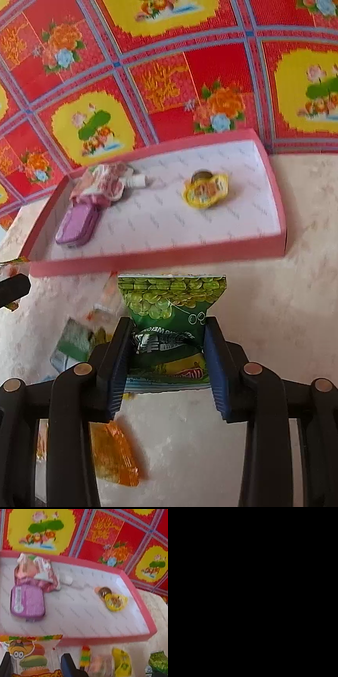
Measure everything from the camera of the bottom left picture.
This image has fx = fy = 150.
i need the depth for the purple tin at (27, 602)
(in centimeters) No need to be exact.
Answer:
Approximately 19 cm
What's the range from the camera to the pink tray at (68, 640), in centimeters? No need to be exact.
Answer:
Approximately 17 cm
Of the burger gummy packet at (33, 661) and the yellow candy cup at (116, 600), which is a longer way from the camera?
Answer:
The yellow candy cup
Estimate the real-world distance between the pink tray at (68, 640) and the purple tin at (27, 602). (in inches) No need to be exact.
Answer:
Approximately 3 in
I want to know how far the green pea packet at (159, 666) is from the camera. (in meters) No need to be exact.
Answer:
Approximately 0.15 m
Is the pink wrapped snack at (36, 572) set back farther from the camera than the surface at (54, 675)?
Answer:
Yes
